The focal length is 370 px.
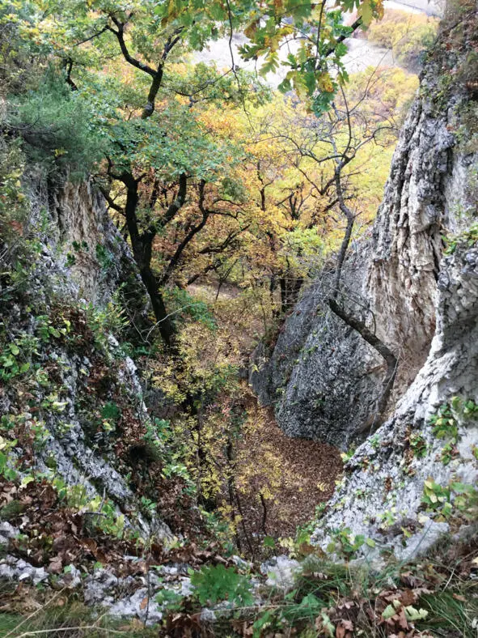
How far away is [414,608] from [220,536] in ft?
17.6

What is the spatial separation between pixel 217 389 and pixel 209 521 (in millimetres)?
4270

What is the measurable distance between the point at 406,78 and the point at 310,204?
9828mm

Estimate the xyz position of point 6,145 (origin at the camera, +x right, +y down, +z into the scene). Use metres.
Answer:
(-3.53, -2.63, 5.58)

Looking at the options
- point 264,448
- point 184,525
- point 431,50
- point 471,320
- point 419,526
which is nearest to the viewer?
point 419,526

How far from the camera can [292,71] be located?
87.7 inches

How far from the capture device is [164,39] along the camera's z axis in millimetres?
8469

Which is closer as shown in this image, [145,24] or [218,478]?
[145,24]

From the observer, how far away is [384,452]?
6078 millimetres

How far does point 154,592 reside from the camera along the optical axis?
243 centimetres

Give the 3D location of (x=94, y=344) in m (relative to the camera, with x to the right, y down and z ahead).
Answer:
(-2.26, 0.40, 5.76)

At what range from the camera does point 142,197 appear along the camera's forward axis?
13336mm

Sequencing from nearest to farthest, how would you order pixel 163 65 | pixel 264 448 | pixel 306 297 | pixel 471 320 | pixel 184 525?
pixel 471 320 → pixel 184 525 → pixel 163 65 → pixel 264 448 → pixel 306 297

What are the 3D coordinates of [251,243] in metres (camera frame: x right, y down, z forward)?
(0.51, -2.98, 14.52)

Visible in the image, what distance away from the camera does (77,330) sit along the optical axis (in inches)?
216

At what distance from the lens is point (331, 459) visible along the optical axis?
12328 mm

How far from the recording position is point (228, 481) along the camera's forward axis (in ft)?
35.6

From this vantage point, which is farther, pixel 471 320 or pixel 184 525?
pixel 184 525

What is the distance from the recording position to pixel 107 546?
3.12 meters

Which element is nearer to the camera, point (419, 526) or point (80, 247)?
point (419, 526)

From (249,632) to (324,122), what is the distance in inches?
373

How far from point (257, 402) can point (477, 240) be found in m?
13.7

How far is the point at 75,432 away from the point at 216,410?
695 centimetres
